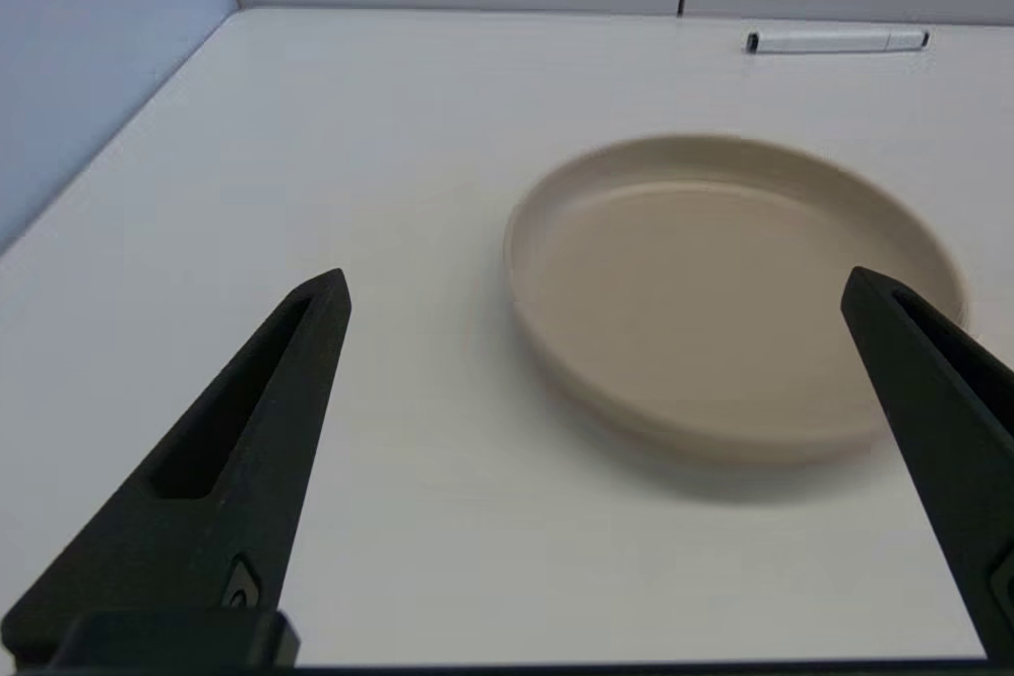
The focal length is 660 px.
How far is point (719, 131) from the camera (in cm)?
44.9
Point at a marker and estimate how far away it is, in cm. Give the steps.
Pixel: (859, 39)
Edges: (746, 41), (928, 39)
Size in the image = √((928 − 746)² + (41 − 39)²) = 182 px
Physical size ≈ 15.7 cm
Depth = focal length × physical size ÷ size in the image = 660 × 15.7 ÷ 182 = 56.9 cm
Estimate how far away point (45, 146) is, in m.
0.381
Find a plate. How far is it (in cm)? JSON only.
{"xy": [688, 240], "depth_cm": 35.1}
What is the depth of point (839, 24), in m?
0.586
